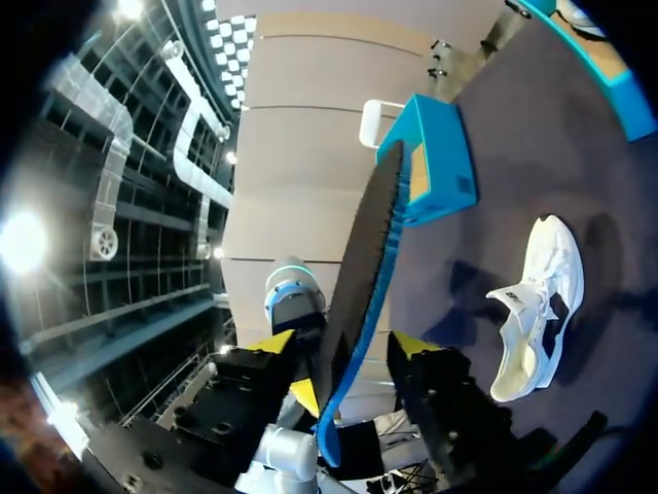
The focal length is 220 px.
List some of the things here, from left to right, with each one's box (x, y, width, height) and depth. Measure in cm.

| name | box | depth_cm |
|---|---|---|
| white chair | [359, 99, 45, 50] | 158.6 |
| blue box | [376, 95, 101, 131] | 42.0 |

